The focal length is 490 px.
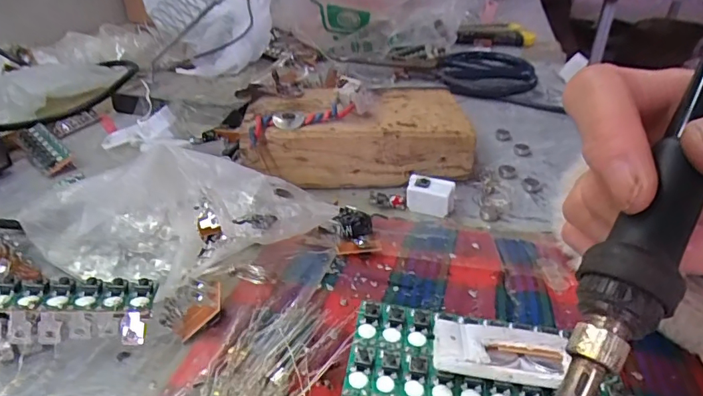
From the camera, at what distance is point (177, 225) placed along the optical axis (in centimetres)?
25.9

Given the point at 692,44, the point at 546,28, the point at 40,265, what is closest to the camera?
the point at 40,265

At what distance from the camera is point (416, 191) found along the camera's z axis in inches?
11.07

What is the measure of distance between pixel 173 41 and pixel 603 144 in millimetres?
447

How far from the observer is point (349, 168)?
0.302 metres

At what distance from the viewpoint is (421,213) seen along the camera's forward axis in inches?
11.32

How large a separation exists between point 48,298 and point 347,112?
0.618ft

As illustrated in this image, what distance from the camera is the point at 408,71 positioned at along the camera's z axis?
516 millimetres

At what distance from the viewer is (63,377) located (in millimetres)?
186

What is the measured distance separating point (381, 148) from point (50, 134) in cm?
23.9

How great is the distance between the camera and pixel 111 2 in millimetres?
720

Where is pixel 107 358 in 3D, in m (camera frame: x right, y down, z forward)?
(-0.096, 0.064, 0.194)

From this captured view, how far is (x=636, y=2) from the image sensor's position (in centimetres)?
144.6

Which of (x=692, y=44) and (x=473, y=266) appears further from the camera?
(x=692, y=44)

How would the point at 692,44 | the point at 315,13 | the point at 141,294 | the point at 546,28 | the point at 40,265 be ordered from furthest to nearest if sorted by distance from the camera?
the point at 692,44, the point at 546,28, the point at 315,13, the point at 40,265, the point at 141,294

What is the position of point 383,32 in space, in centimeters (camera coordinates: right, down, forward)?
(3.6, -18.6, 55.1)

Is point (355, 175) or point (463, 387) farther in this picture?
point (355, 175)

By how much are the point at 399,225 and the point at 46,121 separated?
28.0 cm

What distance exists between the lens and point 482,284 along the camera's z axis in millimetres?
232

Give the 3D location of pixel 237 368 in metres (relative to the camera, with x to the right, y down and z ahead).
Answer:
(-0.039, 0.059, 0.169)

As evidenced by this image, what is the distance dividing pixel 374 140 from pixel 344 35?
255mm

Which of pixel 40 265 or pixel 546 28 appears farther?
pixel 546 28

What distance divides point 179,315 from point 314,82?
30.0 cm
